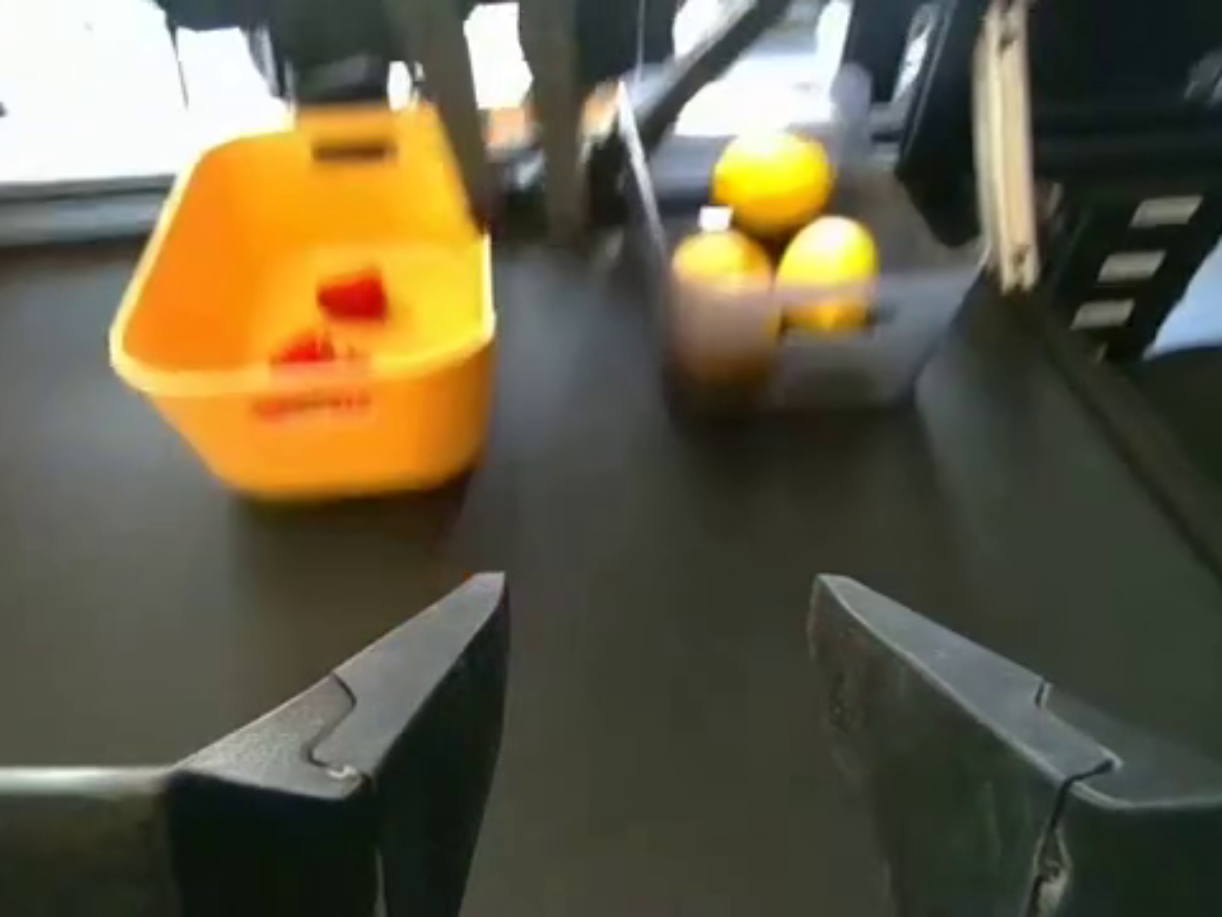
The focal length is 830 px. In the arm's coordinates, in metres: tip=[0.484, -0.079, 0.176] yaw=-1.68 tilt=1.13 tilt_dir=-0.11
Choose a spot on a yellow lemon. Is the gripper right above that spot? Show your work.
Yellow lemon: at (775, 174)
Going straight down, the gripper lands: below the image
Gap right in the image ~ 0.085 m
Gap up in the image ~ 0.358 m
Image right, in the arm's axes = (cos(yaw), sin(yaw)) = (cos(-1.68), sin(-1.68)) = (-0.109, -0.994)
Image up, in the arm's axes = (-sin(yaw), cos(yaw)) = (0.994, -0.109)
Move = gap right * image right + gap up * image up = 0.085 * (-0.109, -0.994) + 0.358 * (0.994, -0.109) = (0.347, -0.124) m
New position = tip + move = (0.484, -0.079) + (0.347, -0.124) = (0.831, -0.203) m
Distance to move = sqrt(0.347**2 + (-0.124)**2) = 0.368 m
Lined up (within 0.02 m)? 0.368 >= 0.02, so no
